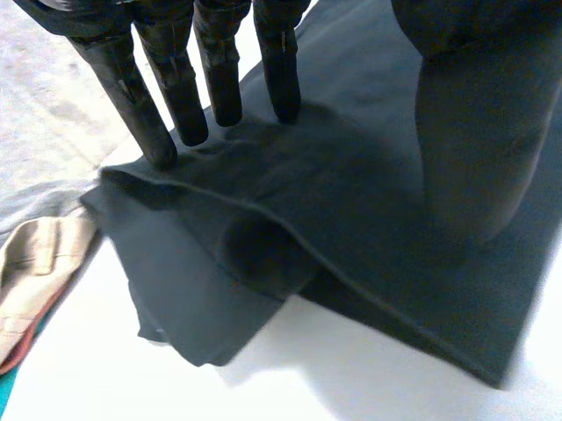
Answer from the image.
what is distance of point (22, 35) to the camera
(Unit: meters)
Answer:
0.566 meters
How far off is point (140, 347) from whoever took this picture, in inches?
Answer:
9.2 inches
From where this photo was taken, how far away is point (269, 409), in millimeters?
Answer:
178 millimeters
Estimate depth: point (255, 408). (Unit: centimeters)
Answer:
18.0 centimeters
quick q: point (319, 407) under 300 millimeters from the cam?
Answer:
yes
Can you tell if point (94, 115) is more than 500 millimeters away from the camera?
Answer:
yes
